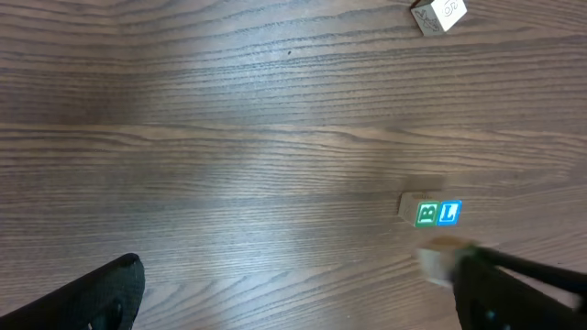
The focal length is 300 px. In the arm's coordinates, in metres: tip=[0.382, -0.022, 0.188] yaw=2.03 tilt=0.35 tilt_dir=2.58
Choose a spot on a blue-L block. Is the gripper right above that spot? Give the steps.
Blue-L block: at (451, 206)
Spot straight below the gripper: (230, 145)
Offset right in the image ≈ 0.239 m
Offset up in the image ≈ -0.076 m
Image right, in the arm's axes = (cos(yaw), sin(yaw)) = (cos(2.03), sin(2.03)) = (-0.443, 0.896)
Image up, in the arm's axes = (-sin(yaw), cos(yaw)) = (-0.896, -0.443)
Move = offset right * image right + offset up * image up = 0.239 * (-0.443, 0.896) + (-0.076) * (-0.896, -0.443) = (-0.038, 0.248) m
New position = tip + move = (0.382, -0.022) + (-0.038, 0.248) = (0.344, 0.226) m
Length of the move = sqrt((-0.038)^2 + 0.248^2) = 0.251 m
Lined up (within 0.02 m)? 0.251 >= 0.02, so no
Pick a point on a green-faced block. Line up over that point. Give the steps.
Green-faced block: at (428, 206)
Spot straight below the gripper: (230, 145)
Offset right in the image ≈ 0.208 m
Offset up in the image ≈ -0.073 m
Image right, in the arm's axes = (cos(yaw), sin(yaw)) = (cos(2.03), sin(2.03)) = (-0.443, 0.896)
Image up, in the arm's axes = (-sin(yaw), cos(yaw)) = (-0.896, -0.443)
Move = offset right * image right + offset up * image up = 0.208 * (-0.443, 0.896) + (-0.073) * (-0.896, -0.443) = (-0.027, 0.219) m
New position = tip + move = (0.382, -0.022) + (-0.027, 0.219) = (0.355, 0.197) m
Length of the move = sqrt((-0.027)^2 + 0.219^2) = 0.221 m
Already lined up (within 0.02 m)? 0.221 >= 0.02, so no
